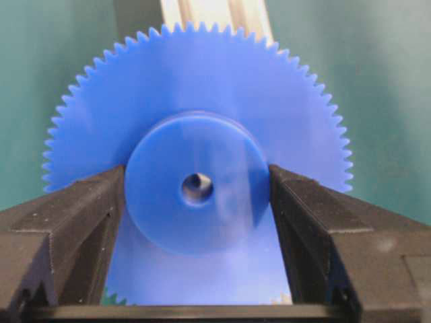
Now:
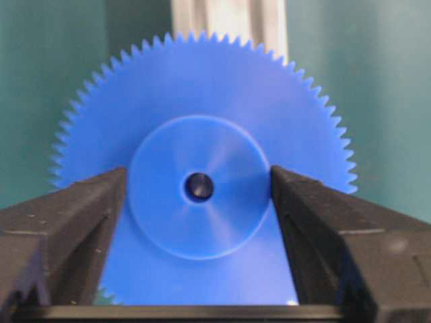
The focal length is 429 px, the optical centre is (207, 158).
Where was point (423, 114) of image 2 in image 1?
[395, 76]
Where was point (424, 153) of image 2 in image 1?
[407, 112]
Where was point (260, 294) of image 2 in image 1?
[221, 252]
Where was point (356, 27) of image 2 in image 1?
[310, 19]
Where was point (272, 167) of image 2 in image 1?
moved
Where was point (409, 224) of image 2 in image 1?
on the gripper
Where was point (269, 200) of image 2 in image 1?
moved
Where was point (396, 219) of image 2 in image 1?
on the gripper
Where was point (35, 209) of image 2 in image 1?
on the gripper
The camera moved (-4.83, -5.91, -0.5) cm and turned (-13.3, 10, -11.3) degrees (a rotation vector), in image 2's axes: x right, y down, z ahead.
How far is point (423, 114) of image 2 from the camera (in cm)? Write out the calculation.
Same point in image 1: (395, 76)
Lens distortion: small
Without the rotation = (395, 76) rotated by (13.3, -10, 11.3) degrees = (342, 8)
Parallax in y = 8 - 114 = -106 px
Pixels from centre = 8 - 158 = -150 px
Depth = (focal length · move down - pixels from centre · move ahead) / parallax = (429 · (-5.91) - (-150) · (-0.5)) / (-106) = (-2535.39 - 75) / (-106) = -2610.39 / (-106) = 24.6 cm
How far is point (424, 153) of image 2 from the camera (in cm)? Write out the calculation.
Same point in image 1: (407, 112)
Lens distortion: small
Without the rotation = (407, 112) rotated by (13.3, -10, 11.3) degrees = (343, 47)
Parallax in y = 47 - 153 = -106 px
Pixels from centre = 47 - 158 = -111 px
Depth = (focal length · move down - pixels from centre · move ahead) / parallax = (429 · (-5.91) - (-111) · (-0.5)) / (-106) = (-2535.39 - 55.5) / (-106) = -2590.89 / (-106) = 24.4 cm
